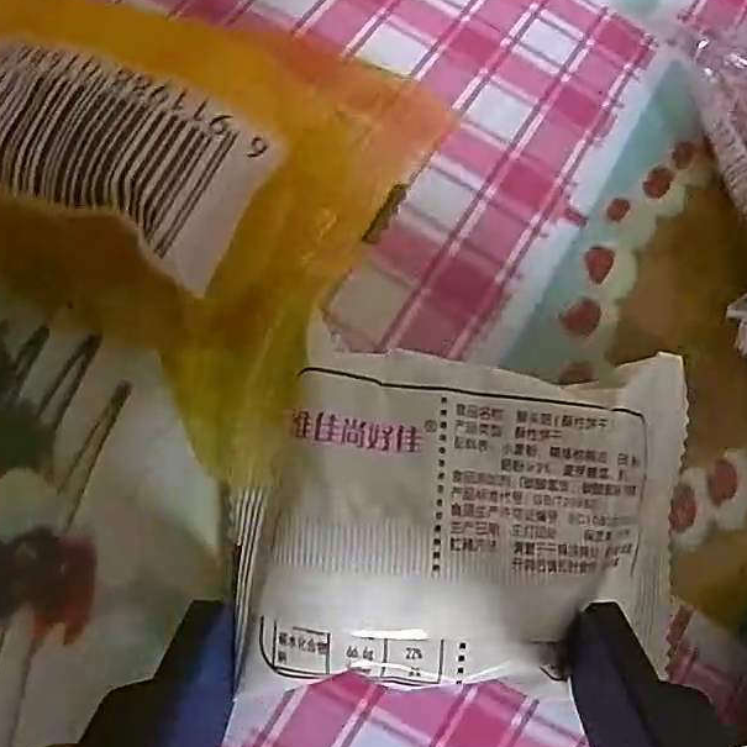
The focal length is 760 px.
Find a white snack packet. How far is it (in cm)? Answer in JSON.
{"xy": [438, 516], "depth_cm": 10.9}
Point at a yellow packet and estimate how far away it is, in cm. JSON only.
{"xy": [171, 182], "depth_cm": 8.6}
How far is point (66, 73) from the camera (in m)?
0.087
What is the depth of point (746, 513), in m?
0.139
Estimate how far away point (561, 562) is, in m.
0.112
